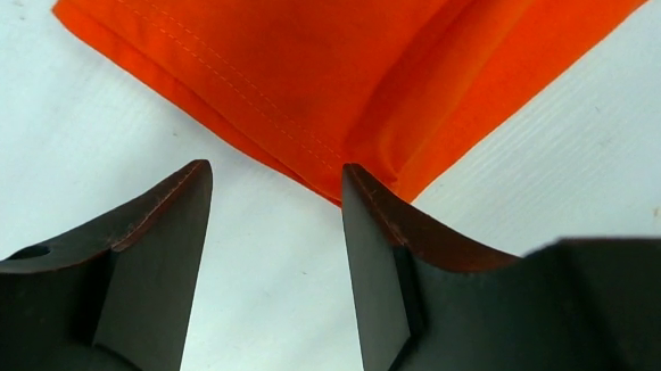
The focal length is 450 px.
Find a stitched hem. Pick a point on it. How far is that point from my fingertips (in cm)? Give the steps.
Where the fingertips would meet: at (275, 171), depth: about 14.9 cm
Stitched hem: at (219, 68), depth: about 18.5 cm
Ahead = object depth - fingertip depth = 18.5 - 14.9 = 3.6 cm
Right of the fingertips: about -2.5 cm
Down from the fingertips: about -3.9 cm
Total distance = sqrt(ahead^2 + right^2 + down^2) = sqrt(3.6^2 + (-2.5)^2 + (-3.9)^2) = 5.9 cm
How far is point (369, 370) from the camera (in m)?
0.106
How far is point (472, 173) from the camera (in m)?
0.215
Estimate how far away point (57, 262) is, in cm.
6.7
